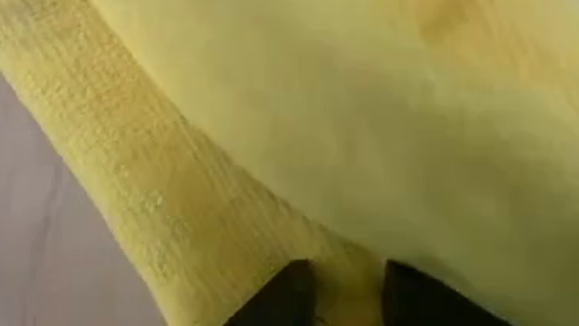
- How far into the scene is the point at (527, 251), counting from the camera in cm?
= 10.6
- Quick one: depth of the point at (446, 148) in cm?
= 10.1
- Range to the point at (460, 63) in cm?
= 10.5
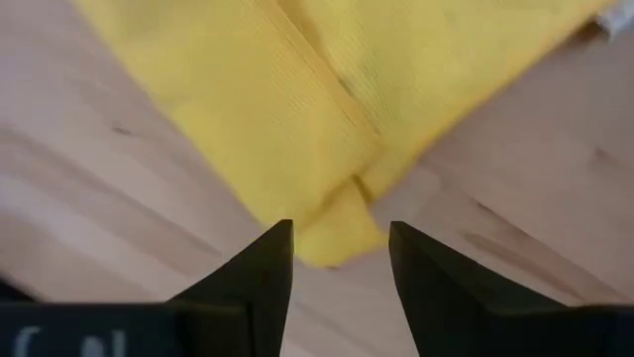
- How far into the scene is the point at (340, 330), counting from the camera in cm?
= 17.2
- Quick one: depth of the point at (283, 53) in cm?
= 12.3
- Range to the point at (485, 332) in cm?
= 5.4
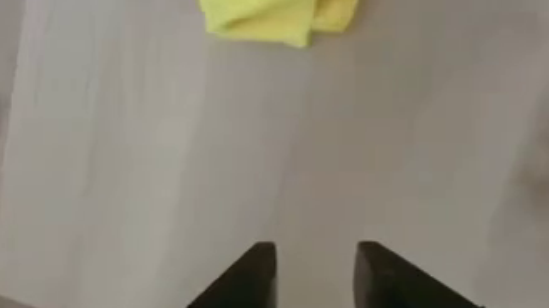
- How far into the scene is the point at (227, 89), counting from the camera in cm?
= 24.2
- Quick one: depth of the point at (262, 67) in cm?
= 23.7
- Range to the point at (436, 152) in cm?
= 23.1
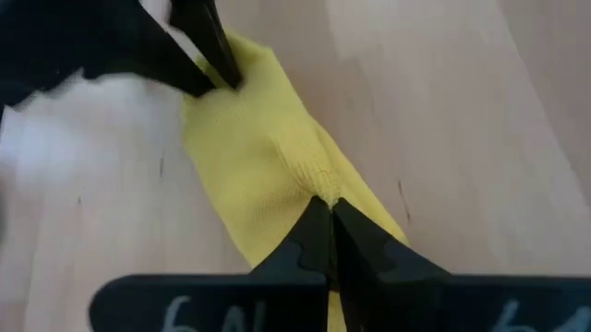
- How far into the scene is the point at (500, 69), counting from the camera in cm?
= 15.8
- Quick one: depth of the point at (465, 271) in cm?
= 14.0
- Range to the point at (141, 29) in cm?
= 15.9
